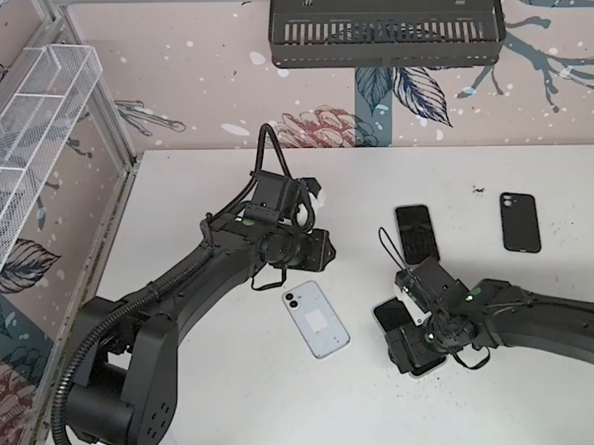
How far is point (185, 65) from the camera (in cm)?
109.1
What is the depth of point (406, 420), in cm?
85.4
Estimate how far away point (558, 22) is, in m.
1.022
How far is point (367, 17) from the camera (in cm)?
95.7
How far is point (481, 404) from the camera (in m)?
0.873
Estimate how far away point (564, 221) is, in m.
1.109
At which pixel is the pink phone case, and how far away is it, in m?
(419, 244), 1.078 m
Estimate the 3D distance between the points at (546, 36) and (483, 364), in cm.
66.3
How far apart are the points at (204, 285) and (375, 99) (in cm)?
72.6
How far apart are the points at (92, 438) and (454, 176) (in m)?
0.898
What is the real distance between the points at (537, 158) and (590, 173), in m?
0.118
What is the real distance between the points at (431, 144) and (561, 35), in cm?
36.5
